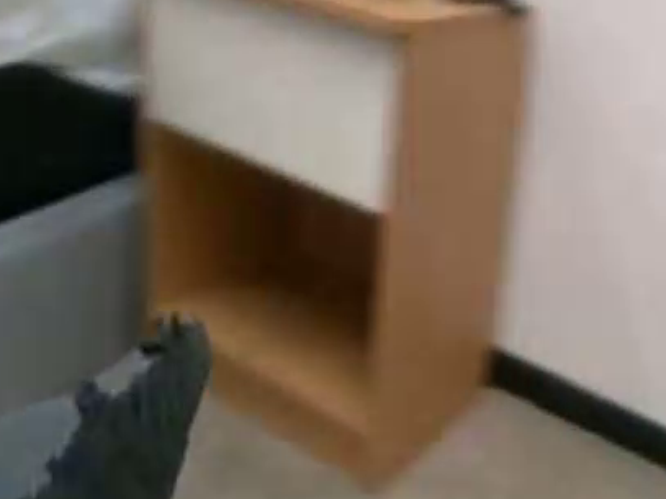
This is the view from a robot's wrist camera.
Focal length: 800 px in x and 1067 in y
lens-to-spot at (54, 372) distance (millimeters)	1083
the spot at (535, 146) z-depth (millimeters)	1134
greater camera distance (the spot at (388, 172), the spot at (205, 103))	spot at (205, 103)
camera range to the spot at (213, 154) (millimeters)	1205
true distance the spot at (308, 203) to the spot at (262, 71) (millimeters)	399
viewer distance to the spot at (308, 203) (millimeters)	1354
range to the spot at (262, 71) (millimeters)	969
